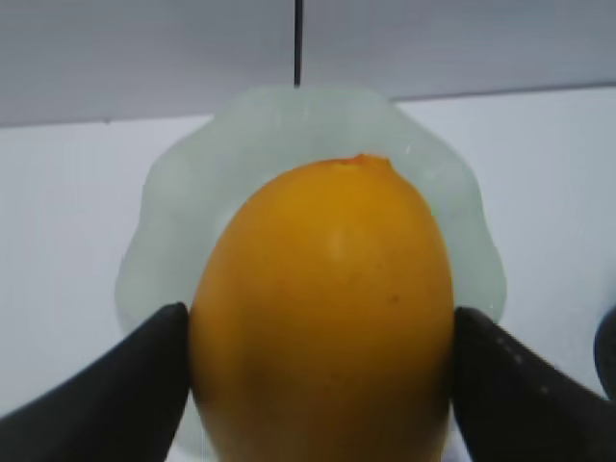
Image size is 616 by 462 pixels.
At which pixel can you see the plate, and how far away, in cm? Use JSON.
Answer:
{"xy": [173, 232], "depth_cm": 27.7}

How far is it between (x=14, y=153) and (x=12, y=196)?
0.103ft

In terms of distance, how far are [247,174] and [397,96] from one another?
13.2 centimetres

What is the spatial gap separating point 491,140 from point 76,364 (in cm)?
31.6

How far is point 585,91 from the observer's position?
0.35m

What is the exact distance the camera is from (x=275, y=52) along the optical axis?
0.978 feet

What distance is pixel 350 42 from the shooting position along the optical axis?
295 mm

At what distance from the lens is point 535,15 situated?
0.29 m

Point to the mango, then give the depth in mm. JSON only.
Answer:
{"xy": [323, 317], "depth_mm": 89}

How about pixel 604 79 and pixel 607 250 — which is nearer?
pixel 607 250

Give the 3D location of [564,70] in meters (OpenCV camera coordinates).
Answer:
(0.187, -0.105, 0.349)

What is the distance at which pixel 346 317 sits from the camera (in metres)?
0.09

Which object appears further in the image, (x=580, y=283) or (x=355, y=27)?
(x=580, y=283)

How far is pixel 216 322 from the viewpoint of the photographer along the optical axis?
3.97 inches

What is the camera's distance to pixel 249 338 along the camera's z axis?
94 mm

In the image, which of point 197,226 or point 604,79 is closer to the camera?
point 197,226

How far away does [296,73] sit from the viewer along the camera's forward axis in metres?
0.32

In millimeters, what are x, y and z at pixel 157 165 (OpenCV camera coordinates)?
(-105, -34, 331)

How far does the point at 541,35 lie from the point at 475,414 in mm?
283
